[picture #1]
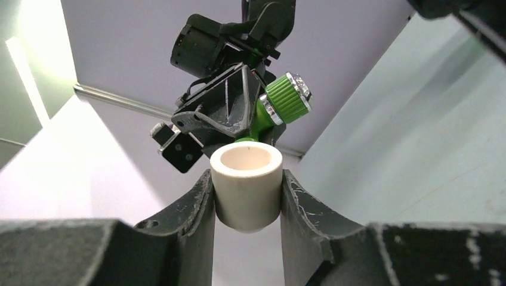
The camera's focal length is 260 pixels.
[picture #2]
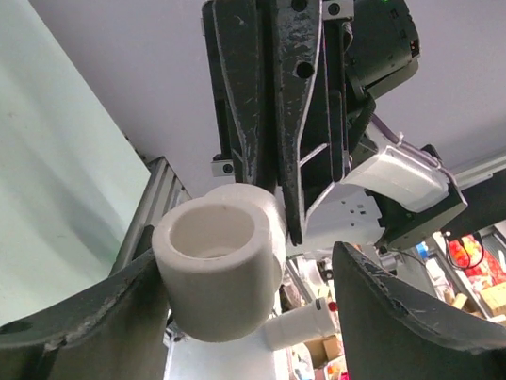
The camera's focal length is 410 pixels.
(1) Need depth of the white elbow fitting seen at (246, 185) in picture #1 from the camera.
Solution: Roughly 106mm.
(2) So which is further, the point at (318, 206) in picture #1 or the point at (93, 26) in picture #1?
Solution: The point at (93, 26) in picture #1, I'd say.
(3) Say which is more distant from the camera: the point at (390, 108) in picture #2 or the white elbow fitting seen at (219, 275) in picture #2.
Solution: The farther one is the point at (390, 108) in picture #2.
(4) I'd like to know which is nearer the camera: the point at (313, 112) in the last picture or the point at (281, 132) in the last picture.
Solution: The point at (281, 132) in the last picture is the nearer one.
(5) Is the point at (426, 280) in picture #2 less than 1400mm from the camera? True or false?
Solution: true
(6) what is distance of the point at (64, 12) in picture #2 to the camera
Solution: 677mm, roughly.
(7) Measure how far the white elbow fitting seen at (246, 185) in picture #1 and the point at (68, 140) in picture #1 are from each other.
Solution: Roughly 948mm in a straight line.
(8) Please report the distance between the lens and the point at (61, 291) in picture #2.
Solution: 417mm, roughly.
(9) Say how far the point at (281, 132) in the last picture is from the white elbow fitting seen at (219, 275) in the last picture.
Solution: About 87mm, straight-line.
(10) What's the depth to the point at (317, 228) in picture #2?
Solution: Depth: 521mm.
